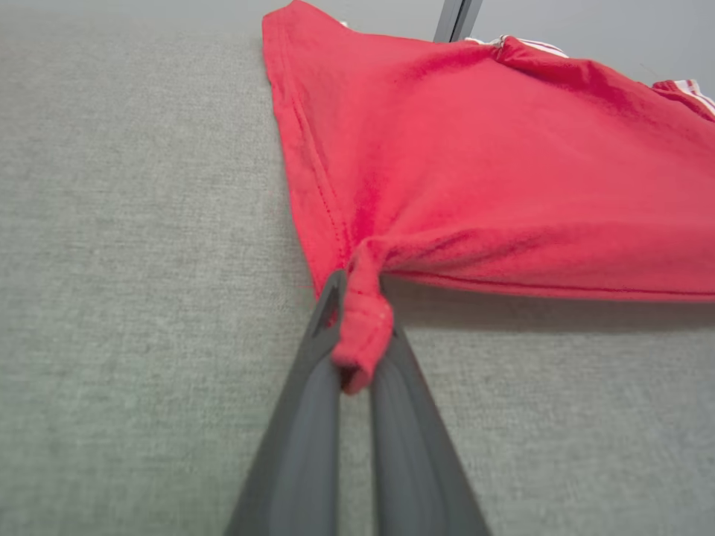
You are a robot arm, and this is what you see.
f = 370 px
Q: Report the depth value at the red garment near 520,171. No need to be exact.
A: I'd say 19 centimeters.
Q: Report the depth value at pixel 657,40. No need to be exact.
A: I'd say 63 centimeters.
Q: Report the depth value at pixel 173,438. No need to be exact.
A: I'd say 10 centimeters.
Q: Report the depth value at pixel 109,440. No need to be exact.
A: I'd say 10 centimeters.
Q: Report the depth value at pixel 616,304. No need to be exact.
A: I'd say 15 centimeters.
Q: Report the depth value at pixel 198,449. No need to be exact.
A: I'd say 10 centimeters.
